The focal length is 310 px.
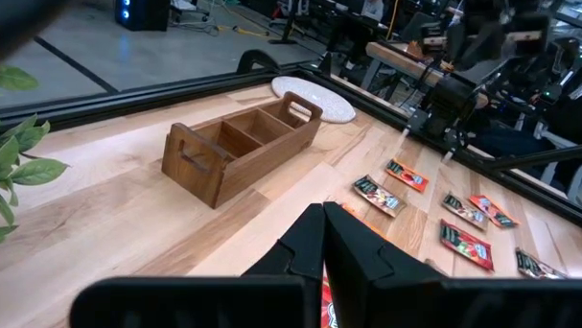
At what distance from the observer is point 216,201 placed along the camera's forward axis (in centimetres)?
31.9

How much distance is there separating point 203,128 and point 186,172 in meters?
0.059

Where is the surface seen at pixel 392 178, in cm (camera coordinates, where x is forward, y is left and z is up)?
(51.6, -17.0, -2.5)

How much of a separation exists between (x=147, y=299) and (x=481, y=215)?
587 mm

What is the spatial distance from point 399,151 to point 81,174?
1.753 feet

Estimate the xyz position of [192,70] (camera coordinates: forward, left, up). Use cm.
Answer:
(277.4, 87.8, 83.2)

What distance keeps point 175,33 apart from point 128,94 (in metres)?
3.510

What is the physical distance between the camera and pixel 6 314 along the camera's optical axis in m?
0.193

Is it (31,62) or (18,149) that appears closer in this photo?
(18,149)

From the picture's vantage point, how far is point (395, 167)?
0.557 metres

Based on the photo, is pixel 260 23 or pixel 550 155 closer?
pixel 550 155

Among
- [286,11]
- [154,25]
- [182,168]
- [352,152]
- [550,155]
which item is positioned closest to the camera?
[182,168]

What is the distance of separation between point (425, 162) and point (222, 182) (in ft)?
1.518

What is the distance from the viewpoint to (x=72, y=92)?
188.7cm

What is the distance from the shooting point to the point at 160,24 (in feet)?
10.758

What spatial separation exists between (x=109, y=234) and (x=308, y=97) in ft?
1.646

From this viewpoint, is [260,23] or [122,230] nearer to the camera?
[122,230]

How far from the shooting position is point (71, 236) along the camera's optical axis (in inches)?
9.76

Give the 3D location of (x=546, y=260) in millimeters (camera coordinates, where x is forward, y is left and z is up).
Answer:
(465, -391, -148)

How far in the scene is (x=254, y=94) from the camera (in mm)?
613

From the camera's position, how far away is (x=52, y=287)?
21.4 cm

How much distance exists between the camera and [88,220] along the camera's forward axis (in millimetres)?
265

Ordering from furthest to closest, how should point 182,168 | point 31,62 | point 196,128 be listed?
1. point 31,62
2. point 196,128
3. point 182,168
